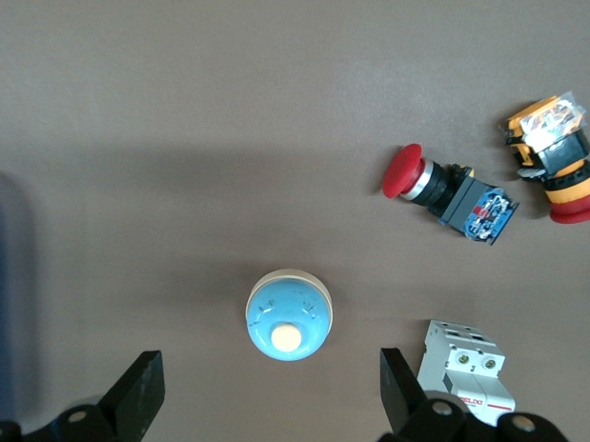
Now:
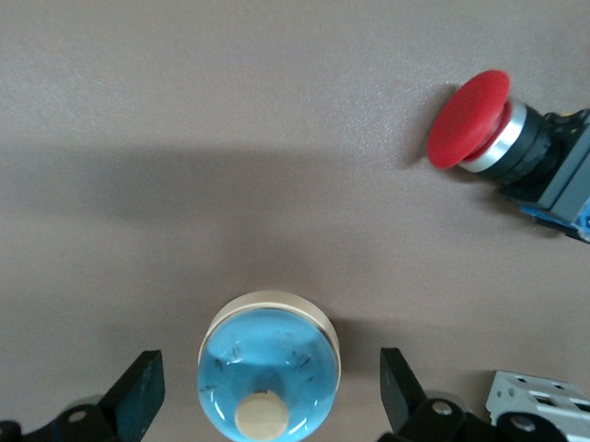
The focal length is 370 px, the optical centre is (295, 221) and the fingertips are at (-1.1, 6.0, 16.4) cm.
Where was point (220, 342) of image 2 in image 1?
[262, 297]
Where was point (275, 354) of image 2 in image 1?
[294, 303]
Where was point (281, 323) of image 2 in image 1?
[297, 287]
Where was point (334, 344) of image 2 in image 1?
[327, 300]
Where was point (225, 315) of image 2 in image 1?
[264, 282]
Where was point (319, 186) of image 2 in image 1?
[319, 205]
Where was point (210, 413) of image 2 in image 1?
[255, 337]
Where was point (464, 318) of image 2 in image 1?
[409, 286]
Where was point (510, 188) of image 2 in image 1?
[431, 208]
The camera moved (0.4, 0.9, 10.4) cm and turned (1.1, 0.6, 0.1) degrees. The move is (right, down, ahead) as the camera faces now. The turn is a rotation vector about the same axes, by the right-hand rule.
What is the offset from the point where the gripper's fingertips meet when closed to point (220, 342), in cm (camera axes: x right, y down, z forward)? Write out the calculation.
Same point in image 1: (262, 297)
Lens distortion: small
Corrected for the turn = (262, 297) rotated by (-1.1, -0.6, -0.1) degrees = (258, 305)
Parallax in x = 258 - 220 = 38 px
Pixels from centre = 258 - 295 = -37 px
Depth = (focal length · move right - pixels from centre · move ahead) / parallax = (370 · 0.4 - (-37) · 10.4) / 38 = (148 - (-384.8)) / 38 = 532.8 / 38 = 14.0 cm
Right of the camera = (x - centre x) · depth / focal length = (220 - 295) · 14.0 / 370 = -2.8 cm
Down from the camera = (y - centre y) · depth / focal length = (342 - 221) · 14.0 / 370 = 4.6 cm
From the fingertips = (right, down, depth) - fingertips = (-2.8, 4.6, 14.0) - (-1.1, 6.0, 16.4) = (-1.7, -1.4, -2.4) cm
Between the fingers? maybe
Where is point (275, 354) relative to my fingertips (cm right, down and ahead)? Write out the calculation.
Same point in image 1: (294, 303)
Lens distortion: small
Corrected for the turn = (294, 303) rotated by (-1.1, -0.6, -0.1) degrees = (290, 310)
Parallax in y = 310 - 354 = -44 px
Pixels from centre = 310 - 221 = 89 px
Depth = (focal length · move down - pixels from centre · move ahead) / parallax = (370 · 0.9 - 89 · 10.4) / (-44) = (333 - 925.6) / (-44) = -592.6 / (-44) = 13.5 cm
Right of the camera = (x - centre x) · depth / focal length = (275 - 295) · 13.5 / 370 = -0.7 cm
Down from the camera = (y - centre y) · depth / focal length = (354 - 221) · 13.5 / 370 = 4.9 cm
From the fingertips = (right, down, depth) - fingertips = (-0.7, 4.9, 13.5) - (-1.1, 6.0, 16.4) = (0.4, -1.1, -2.9) cm
Between the fingers? maybe
